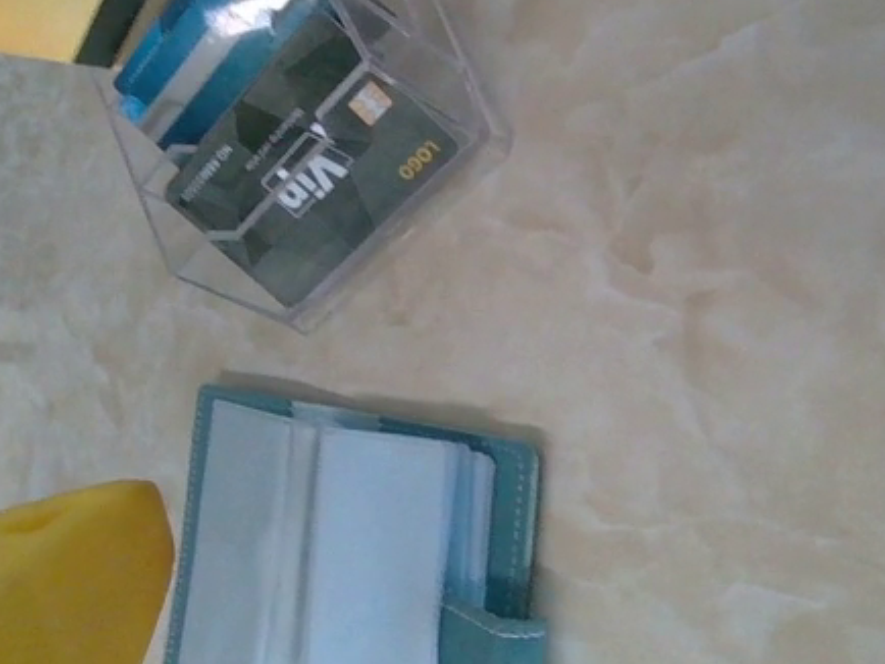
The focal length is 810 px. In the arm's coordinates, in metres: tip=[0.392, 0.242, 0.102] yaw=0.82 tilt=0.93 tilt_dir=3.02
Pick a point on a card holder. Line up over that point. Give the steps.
Card holder: pixel (235, 648)
Going straight down, the gripper lands at: (834, 481)
Offset right in the image ≈ -0.199 m
Offset up in the image ≈ -0.059 m
Image right, in the arm's axes = (cos(yaw), sin(yaw)) = (cos(0.82), sin(0.82)) = (0.682, 0.731)
Image up, in the arm's axes = (-sin(yaw), cos(yaw)) = (-0.731, 0.682)
Move = offset right × image right + offset up × image up = -0.199 × (0.682, 0.731) + (-0.059) × (-0.731, 0.682) = (-0.093, -0.186) m
Goal = tip + move = (0.392, 0.242) + (-0.093, -0.186) = (0.299, 0.056) m
Length of the move = √((-0.093)² + (-0.186)²) = 0.208 m
Lined up to begin with (within 0.02 m)? 0.208 ≥ 0.02, so no
